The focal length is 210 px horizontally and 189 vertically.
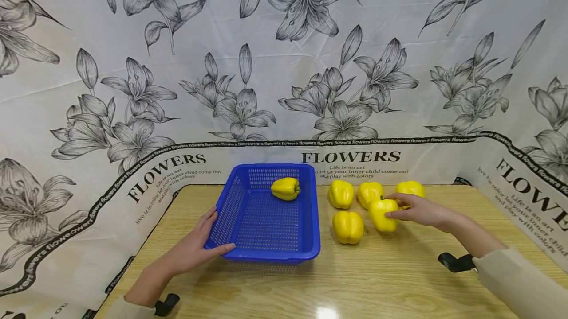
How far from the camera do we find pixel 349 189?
647 millimetres

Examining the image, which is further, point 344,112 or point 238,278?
point 344,112

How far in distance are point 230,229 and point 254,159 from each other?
248 millimetres

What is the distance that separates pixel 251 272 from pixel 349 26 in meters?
0.657

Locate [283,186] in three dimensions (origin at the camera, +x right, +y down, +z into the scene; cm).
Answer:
(2.6, 9.3, 66.3)

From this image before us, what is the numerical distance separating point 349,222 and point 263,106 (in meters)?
0.404

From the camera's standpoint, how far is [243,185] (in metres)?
0.728

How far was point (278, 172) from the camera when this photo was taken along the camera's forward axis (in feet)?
2.405

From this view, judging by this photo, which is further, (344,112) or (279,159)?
(279,159)

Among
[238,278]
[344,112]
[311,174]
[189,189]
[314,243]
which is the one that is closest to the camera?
[314,243]

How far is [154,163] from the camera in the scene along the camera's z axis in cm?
67.2

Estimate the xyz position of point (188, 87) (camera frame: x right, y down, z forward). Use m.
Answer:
(-0.232, -0.214, 0.568)

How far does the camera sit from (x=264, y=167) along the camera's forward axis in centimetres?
72.4

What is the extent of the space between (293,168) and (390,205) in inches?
11.93

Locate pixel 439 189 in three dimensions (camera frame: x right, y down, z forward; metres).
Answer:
(0.521, 0.108, 0.680)

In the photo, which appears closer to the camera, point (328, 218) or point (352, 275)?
point (352, 275)

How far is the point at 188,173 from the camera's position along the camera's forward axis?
2.528 feet

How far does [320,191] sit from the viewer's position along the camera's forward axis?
0.730m

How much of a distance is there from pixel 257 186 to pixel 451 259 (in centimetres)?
53.9

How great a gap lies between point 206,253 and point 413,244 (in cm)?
49.7

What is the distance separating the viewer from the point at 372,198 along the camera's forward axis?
0.613 metres

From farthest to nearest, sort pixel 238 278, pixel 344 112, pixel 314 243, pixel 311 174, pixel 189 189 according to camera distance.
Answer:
pixel 189 189
pixel 311 174
pixel 344 112
pixel 238 278
pixel 314 243

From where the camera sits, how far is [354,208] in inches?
25.84
